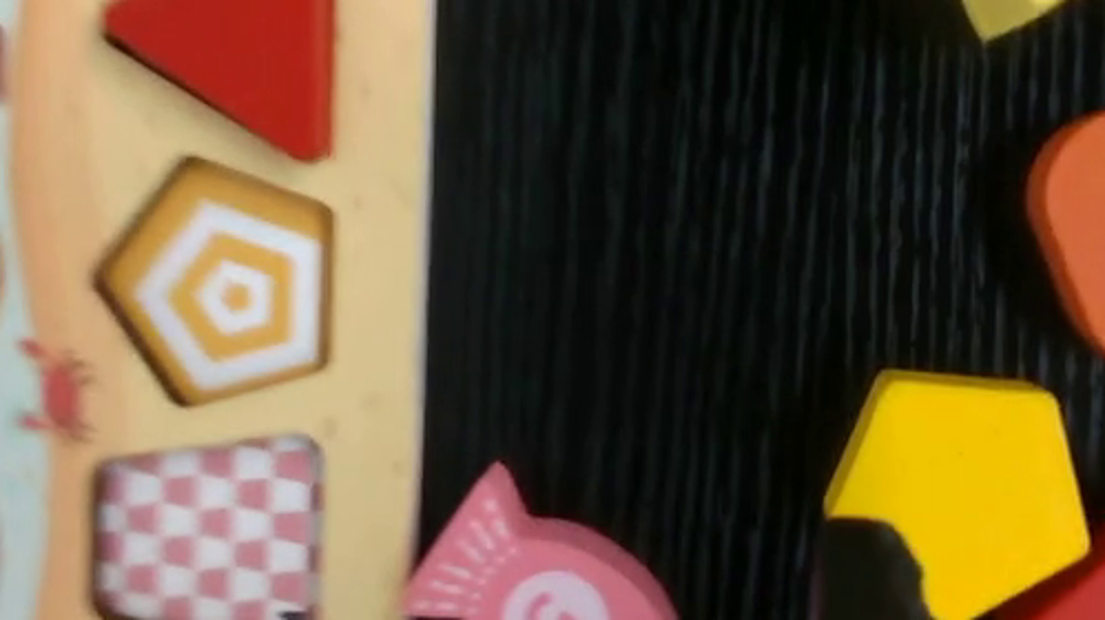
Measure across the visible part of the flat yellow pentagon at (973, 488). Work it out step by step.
Real span ≈ 3.2 cm
Edges: (871, 391), (1059, 571)
Apparent span = √((1059 - 871)² + (571 - 391)²) = 260 px
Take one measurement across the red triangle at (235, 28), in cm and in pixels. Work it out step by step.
Real span ≈ 3.1 cm
Edges: (104, 26), (332, 30)
Apparent span = √((332 - 104)² + (30 - 26)²) = 228 px
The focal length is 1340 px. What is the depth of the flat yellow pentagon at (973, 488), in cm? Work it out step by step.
Depth = focal length · real span / apparent span = 1340 · 3.2 / 260 = 16.5 cm
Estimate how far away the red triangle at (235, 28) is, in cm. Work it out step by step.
Depth = focal length · real span / apparent span = 1340 · 3.1 / 228 = 18.2 cm
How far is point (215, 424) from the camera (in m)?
0.193
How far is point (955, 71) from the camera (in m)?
0.185
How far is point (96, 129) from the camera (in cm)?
19.1
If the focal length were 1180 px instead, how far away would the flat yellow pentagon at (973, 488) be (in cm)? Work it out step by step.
Depth = focal length · real span / apparent span = 1180 · 3.2 / 260 = 14.5 cm
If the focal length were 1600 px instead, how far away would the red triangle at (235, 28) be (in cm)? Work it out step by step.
Depth = focal length · real span / apparent span = 1600 · 3.1 / 228 = 21.8 cm
